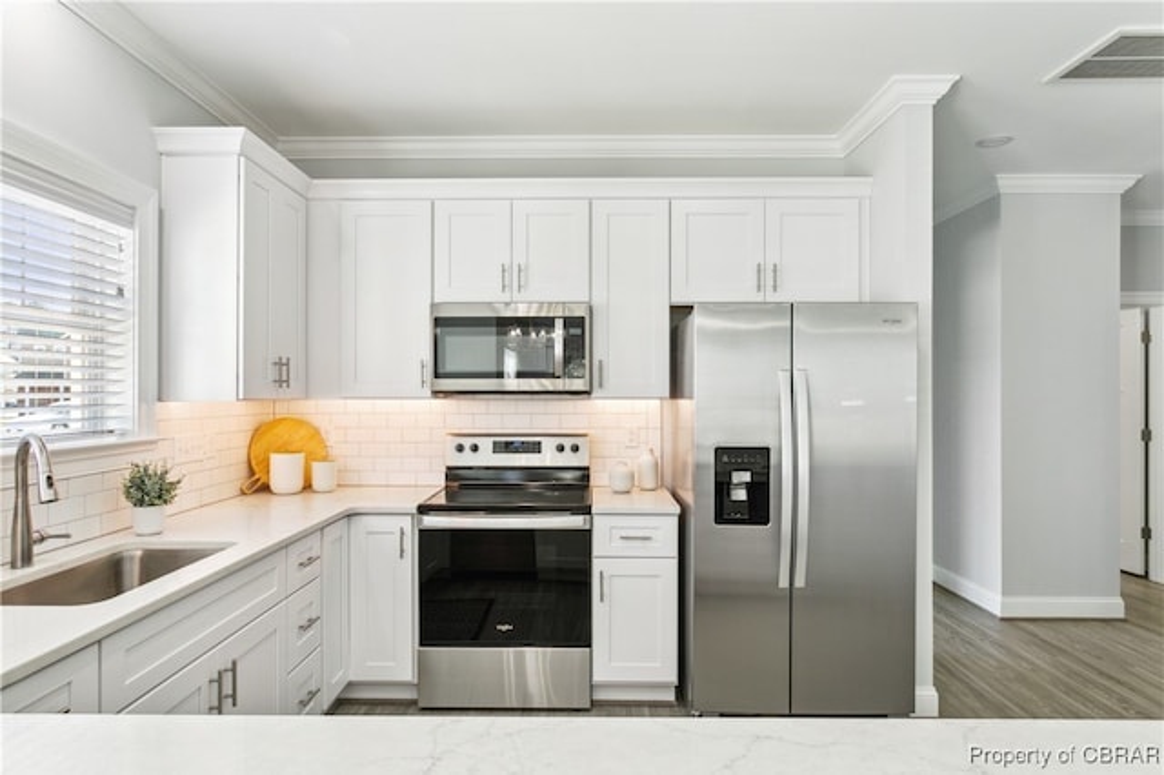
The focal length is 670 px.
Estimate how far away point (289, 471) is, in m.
3.219
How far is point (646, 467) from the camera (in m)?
3.348
